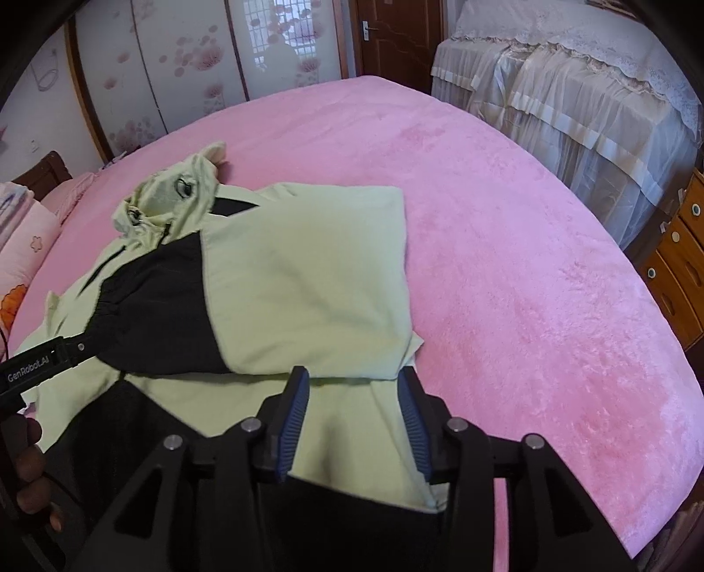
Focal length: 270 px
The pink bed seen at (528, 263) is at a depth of 9 in.
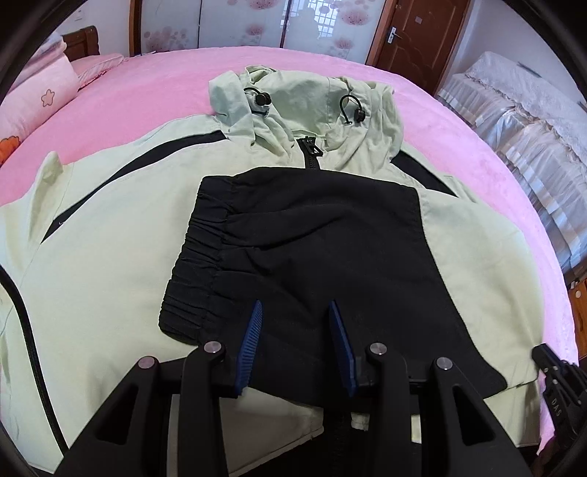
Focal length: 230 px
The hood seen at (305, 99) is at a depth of 9 in.
